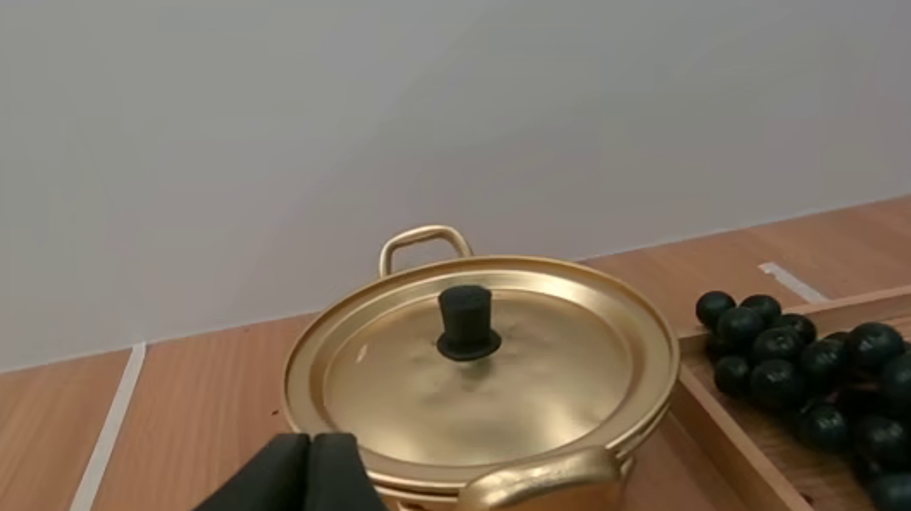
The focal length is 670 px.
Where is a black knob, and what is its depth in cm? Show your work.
Pixel: (465, 322)
Edges: (468, 284), (468, 360)
Size in pixels = 360 - 284 = 76 px
Real size ≈ 3.2 cm
Depth = focal length * real size / size in pixels = 670 * 3.2 / 76 = 28.2 cm
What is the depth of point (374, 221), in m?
0.482
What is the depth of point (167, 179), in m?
0.448
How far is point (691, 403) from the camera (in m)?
0.326
